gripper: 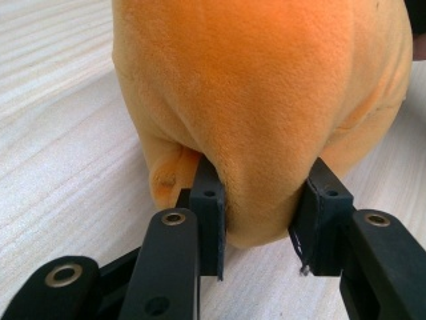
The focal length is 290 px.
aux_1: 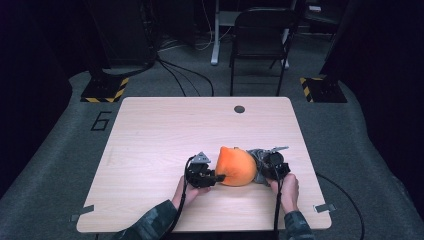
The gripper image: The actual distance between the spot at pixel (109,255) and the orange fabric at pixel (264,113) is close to 90 mm.
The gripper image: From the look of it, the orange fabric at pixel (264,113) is 71 mm from the camera.
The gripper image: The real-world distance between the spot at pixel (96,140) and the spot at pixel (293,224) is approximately 107 mm.
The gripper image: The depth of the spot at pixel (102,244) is 123 mm.
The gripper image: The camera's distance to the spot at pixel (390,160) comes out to 201 mm.
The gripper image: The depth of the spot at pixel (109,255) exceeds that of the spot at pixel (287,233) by 27 mm.
